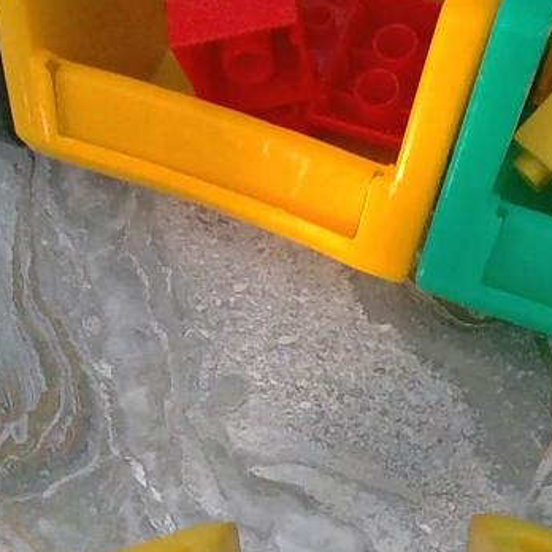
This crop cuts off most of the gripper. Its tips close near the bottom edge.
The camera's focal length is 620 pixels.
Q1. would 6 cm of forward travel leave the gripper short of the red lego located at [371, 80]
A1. yes

